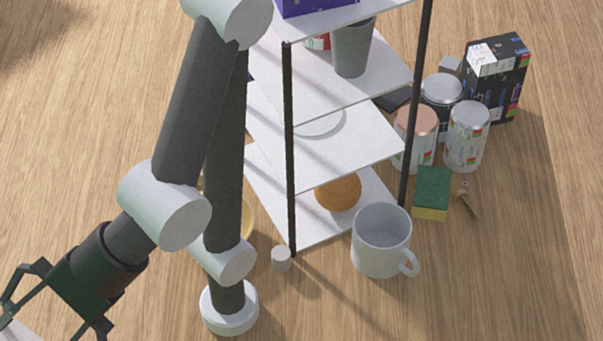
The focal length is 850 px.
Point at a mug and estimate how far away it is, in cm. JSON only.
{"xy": [382, 233], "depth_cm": 139.4}
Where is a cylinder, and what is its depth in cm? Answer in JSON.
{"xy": [281, 258], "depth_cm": 132.9}
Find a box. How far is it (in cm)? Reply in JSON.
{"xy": [495, 74], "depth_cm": 143.6}
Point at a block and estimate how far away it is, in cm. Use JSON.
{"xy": [450, 65], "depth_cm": 159.9}
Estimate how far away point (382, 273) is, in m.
1.33
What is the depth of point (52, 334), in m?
2.10
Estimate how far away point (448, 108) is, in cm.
144.9
